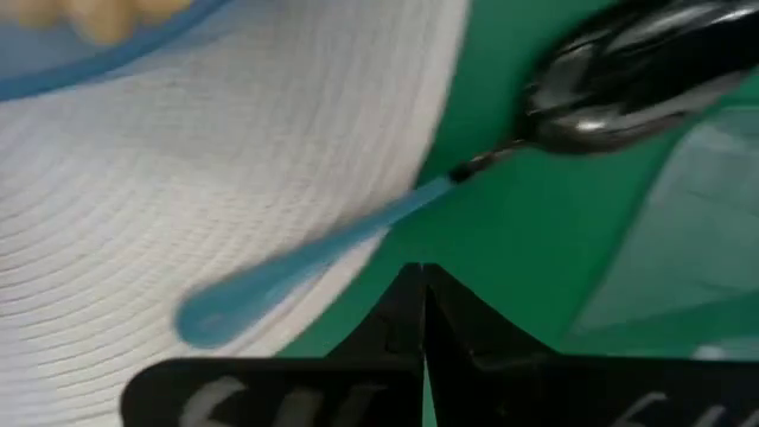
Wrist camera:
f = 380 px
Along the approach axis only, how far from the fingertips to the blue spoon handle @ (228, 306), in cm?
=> 2.8 centimeters
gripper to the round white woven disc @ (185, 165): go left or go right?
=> Left
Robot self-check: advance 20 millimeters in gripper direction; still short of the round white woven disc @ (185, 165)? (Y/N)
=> Y
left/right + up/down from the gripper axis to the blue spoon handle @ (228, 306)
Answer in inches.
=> 2.7 inches left; 1.1 inches down
